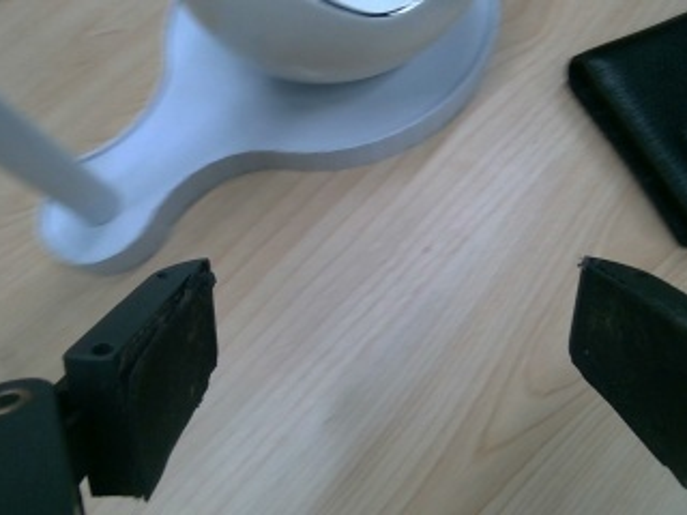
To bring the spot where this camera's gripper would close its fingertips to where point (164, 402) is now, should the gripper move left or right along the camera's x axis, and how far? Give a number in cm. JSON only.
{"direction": "left", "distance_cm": 3.9}

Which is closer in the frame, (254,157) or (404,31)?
(404,31)

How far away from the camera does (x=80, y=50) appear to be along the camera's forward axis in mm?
264

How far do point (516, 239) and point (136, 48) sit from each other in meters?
0.227

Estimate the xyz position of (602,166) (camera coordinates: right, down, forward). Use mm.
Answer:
(112, -39, 200)

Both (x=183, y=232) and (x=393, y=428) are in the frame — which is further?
(x=183, y=232)

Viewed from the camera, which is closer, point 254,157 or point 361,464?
point 361,464

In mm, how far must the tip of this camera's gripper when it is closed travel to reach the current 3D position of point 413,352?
78

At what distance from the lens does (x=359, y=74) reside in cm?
18.3

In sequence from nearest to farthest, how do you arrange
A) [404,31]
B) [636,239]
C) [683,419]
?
[683,419] → [404,31] → [636,239]

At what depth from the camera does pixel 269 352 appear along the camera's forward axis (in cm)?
19.0

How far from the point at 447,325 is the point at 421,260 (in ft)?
0.095

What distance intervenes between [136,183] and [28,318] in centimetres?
7.8

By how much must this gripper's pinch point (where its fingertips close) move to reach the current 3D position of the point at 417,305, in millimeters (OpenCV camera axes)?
(20, 12, 76)

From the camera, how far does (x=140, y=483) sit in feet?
0.227

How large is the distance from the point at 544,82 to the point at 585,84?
20mm

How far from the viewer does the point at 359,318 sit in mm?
190

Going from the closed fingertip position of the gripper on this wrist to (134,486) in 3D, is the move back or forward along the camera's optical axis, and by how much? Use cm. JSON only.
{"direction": "back", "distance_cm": 4.5}

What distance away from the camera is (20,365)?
0.665 ft

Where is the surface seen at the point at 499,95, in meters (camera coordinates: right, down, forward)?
(0.073, -0.076, 0.218)

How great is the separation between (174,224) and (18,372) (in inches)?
3.64

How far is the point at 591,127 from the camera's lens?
8.15 inches

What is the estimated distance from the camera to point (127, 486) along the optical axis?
0.225 ft

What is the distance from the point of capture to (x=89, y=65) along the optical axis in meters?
0.259

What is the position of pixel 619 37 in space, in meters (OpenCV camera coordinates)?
(0.132, -0.106, 0.222)

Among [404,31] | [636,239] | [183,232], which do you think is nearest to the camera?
[404,31]

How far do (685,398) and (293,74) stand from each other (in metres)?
0.163
